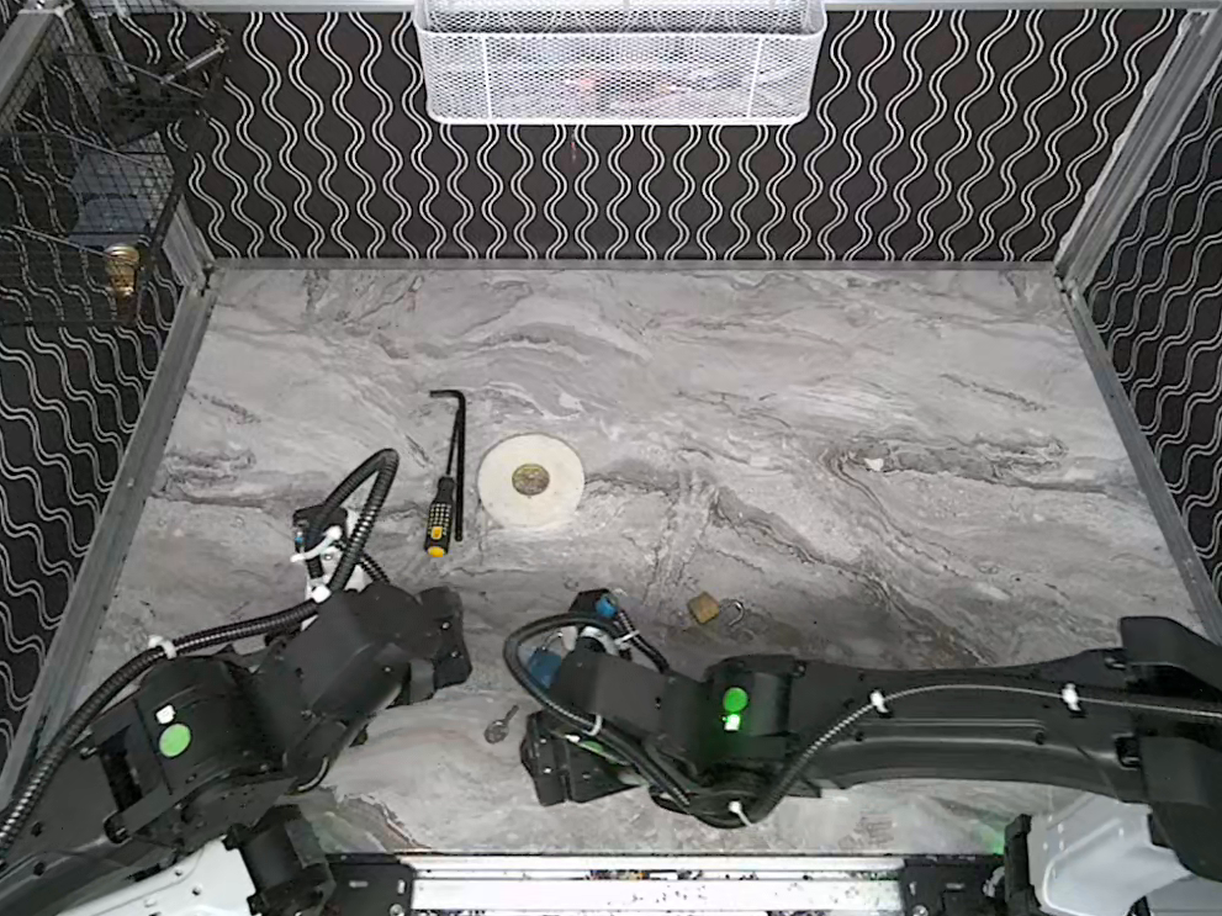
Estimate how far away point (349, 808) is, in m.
0.814
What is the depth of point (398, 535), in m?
0.976
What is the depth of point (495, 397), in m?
1.093
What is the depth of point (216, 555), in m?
0.965
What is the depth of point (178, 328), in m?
1.224
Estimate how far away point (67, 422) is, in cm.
96.9
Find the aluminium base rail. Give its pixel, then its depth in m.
(506, 909), 0.771 m
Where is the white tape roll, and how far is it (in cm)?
(565, 480), 101.1 cm
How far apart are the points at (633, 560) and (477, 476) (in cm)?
19.3
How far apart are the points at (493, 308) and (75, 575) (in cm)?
55.8
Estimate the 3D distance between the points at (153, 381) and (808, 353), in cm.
82.1
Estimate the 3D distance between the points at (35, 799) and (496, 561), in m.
0.542
